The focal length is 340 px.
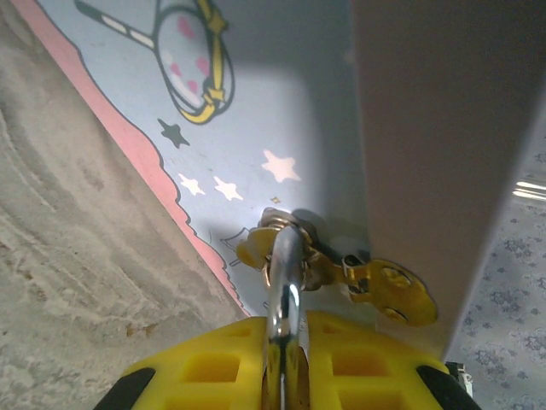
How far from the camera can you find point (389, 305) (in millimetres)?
69

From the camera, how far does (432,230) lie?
0.05m

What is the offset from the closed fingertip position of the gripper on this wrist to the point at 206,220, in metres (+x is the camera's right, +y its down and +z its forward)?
(-0.020, -0.030, 0.000)

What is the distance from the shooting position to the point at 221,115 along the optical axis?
6.2 centimetres

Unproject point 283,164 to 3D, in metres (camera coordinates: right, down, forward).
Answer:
(0.002, -0.008, 0.064)

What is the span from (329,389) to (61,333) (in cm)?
6.8

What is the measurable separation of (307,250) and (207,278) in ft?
0.22

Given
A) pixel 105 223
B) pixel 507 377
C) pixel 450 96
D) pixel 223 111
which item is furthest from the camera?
pixel 507 377

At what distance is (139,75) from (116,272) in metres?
0.06

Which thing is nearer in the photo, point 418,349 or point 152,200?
point 418,349

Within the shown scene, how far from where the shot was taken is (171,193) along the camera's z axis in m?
0.09

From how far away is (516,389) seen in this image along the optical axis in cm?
53.0

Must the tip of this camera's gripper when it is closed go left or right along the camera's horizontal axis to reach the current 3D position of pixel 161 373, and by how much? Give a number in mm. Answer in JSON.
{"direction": "left", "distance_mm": 22}

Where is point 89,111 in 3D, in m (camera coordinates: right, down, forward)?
(-0.041, -0.021, 0.074)

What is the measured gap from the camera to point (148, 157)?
8.0 cm

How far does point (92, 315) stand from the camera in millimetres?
90

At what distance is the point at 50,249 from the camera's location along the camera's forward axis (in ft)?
0.25

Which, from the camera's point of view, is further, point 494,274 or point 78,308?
point 494,274

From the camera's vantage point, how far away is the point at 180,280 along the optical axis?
0.383 ft

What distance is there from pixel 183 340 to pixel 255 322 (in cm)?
5.9

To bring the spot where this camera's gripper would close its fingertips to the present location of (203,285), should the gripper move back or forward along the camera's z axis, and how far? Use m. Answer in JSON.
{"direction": "forward", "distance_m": 0.036}

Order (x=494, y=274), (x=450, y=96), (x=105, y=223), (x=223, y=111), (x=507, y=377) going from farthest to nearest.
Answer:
(x=494, y=274) > (x=507, y=377) > (x=105, y=223) > (x=223, y=111) > (x=450, y=96)

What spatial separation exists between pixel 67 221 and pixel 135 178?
0.064 ft

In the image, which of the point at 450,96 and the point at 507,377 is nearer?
the point at 450,96

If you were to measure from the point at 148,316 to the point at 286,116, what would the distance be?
0.277 ft

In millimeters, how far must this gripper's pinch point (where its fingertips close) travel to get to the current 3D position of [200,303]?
49

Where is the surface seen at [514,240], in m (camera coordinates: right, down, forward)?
(0.485, 0.070, 0.659)
